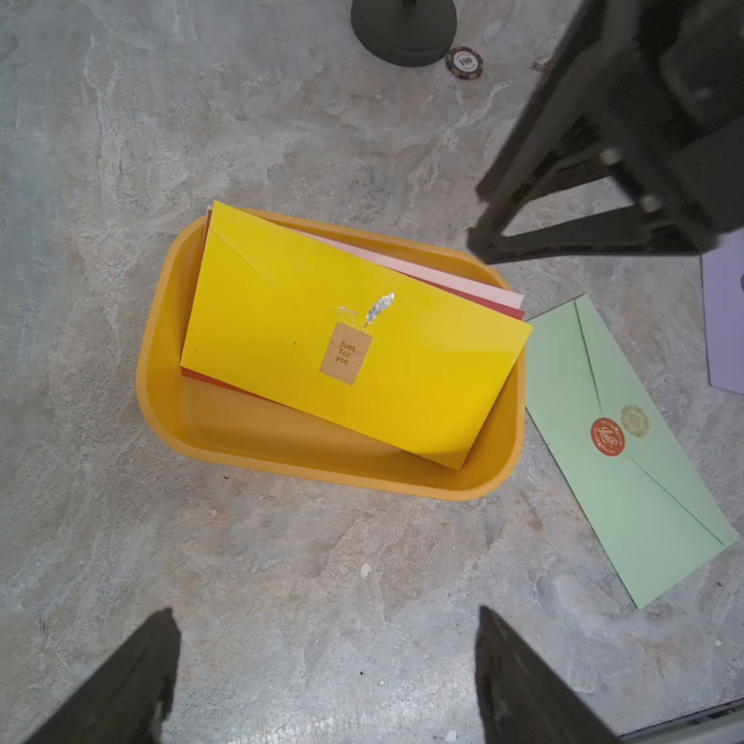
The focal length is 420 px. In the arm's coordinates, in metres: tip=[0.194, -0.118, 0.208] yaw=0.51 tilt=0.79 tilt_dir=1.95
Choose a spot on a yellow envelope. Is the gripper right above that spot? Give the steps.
Yellow envelope: pixel (408, 380)
Spot straight below the gripper: (290, 560)
Gap right in the image ≈ 0.074 m
Gap up in the image ≈ 0.108 m
Image right, in the arm's axes = (cos(yaw), sin(yaw)) = (cos(0.51), sin(0.51)) = (0.873, 0.488)
Image up, in the arm's axes = (-sin(yaw), cos(yaw)) = (-0.488, 0.873)
Move = gap right × image right + gap up × image up = 0.074 × (0.873, 0.488) + 0.108 × (-0.488, 0.873) = (0.012, 0.130) m
Goal = tip + move = (0.194, -0.118) + (0.012, 0.130) = (0.206, 0.012) m
Distance to move = √(0.012² + 0.130²) = 0.131 m
Lined up (within 0.02 m)? 0.131 ≥ 0.02, so no
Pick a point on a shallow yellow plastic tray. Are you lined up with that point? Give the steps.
Shallow yellow plastic tray: pixel (217, 425)
Spot straight below the gripper: (290, 560)
Gap right in the image ≈ -0.055 m
Gap up in the image ≈ 0.087 m
Image right, in the arm's axes = (cos(yaw), sin(yaw)) = (cos(0.51), sin(0.51)) = (0.873, 0.488)
Image up, in the arm's axes = (-sin(yaw), cos(yaw)) = (-0.488, 0.873)
Move = gap right × image right + gap up × image up = -0.055 × (0.873, 0.488) + 0.087 × (-0.488, 0.873) = (-0.090, 0.049) m
Goal = tip + move = (0.194, -0.118) + (-0.090, 0.049) = (0.104, -0.069) m
Distance to move = √((-0.090)² + 0.049²) = 0.102 m
Lined up (within 0.02 m)? 0.102 ≥ 0.02, so no
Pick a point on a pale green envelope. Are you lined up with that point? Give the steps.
Pale green envelope: pixel (643, 497)
Spot straight below the gripper: (290, 560)
Gap right in the image ≈ 0.279 m
Gap up in the image ≈ 0.041 m
Image right, in the arm's axes = (cos(yaw), sin(yaw)) = (cos(0.51), sin(0.51)) = (0.873, 0.488)
Image up, in the arm's axes = (-sin(yaw), cos(yaw)) = (-0.488, 0.873)
Move = gap right × image right + gap up × image up = 0.279 × (0.873, 0.488) + 0.041 × (-0.488, 0.873) = (0.224, 0.172) m
Goal = tip + move = (0.194, -0.118) + (0.224, 0.172) = (0.418, 0.054) m
Distance to move = √(0.224² + 0.172²) = 0.282 m
Lined up (within 0.02 m)? 0.282 ≥ 0.02, so no
